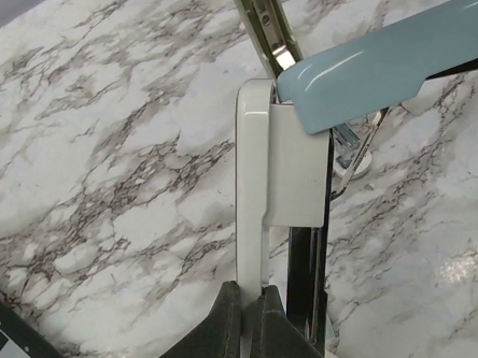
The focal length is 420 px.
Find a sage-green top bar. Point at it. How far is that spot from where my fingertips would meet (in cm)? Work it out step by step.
Where the fingertips would meet: at (253, 296), depth ≈ 14.9 cm
Sage-green top bar: at (366, 75), depth ≈ 11.5 cm
Ahead = object depth − fingertip depth = 11.5 − 14.9 = -3.4 cm
Right of the fingertips ≈ 3.2 cm
Down from the fingertips ≈ -6.4 cm
Straight-line distance = √(ahead² + right² + down²) = √((-3.4)² + 3.2² + (-6.4)²) = 7.9 cm
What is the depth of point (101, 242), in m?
0.351
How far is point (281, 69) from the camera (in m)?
0.325
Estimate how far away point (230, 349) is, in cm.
9.0
